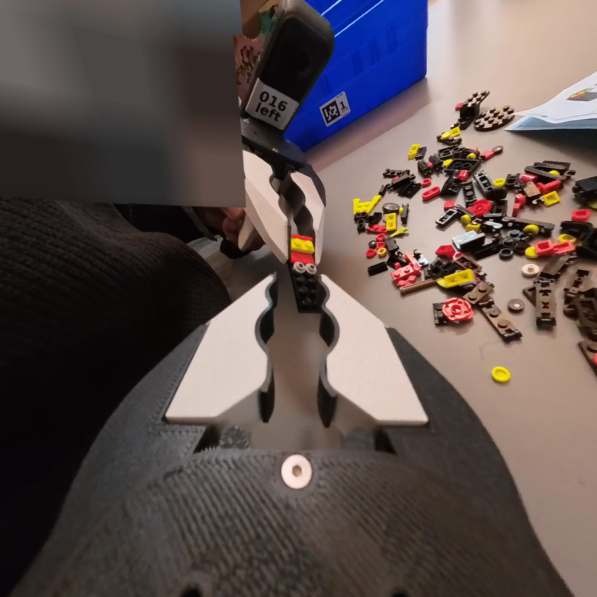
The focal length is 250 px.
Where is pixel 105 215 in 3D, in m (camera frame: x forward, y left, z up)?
(0.243, 0.187, 0.080)

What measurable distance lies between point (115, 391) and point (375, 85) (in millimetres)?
476

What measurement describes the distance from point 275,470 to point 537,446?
5.67 inches

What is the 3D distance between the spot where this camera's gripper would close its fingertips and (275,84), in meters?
0.167

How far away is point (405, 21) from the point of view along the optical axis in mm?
306

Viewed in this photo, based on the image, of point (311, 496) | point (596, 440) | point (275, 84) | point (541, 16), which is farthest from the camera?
point (541, 16)

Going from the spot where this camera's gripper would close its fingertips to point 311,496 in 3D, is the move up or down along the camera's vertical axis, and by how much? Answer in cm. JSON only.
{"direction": "down", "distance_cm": 5.1}

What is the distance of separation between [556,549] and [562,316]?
11.0 centimetres

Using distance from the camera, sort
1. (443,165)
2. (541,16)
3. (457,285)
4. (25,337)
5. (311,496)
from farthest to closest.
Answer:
(541,16), (443,165), (457,285), (25,337), (311,496)

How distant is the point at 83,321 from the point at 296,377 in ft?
0.502

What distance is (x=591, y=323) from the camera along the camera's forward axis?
13.1 centimetres

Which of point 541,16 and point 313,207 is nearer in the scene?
point 313,207

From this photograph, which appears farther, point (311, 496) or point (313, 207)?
point (313, 207)

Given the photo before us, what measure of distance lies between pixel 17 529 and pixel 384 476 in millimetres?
197

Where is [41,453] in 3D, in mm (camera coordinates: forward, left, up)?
(138, 142, -85)

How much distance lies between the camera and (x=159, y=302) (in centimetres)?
22.2

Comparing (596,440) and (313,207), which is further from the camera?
(313,207)

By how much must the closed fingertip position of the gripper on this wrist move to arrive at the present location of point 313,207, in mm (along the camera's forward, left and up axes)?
(36, -11, 54)

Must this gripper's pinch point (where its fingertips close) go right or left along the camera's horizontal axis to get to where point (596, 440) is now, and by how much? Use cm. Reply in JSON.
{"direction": "right", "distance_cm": 13.4}

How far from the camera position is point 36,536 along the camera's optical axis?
13.3 centimetres

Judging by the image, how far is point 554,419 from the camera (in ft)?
0.402

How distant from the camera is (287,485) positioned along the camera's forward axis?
0.048m

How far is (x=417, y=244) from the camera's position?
0.215 metres

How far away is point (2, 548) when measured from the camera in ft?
0.403

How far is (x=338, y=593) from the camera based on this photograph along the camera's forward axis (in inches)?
1.44

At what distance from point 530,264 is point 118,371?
0.288m

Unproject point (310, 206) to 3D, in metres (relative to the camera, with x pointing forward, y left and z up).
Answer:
(0.186, -0.009, 0.068)
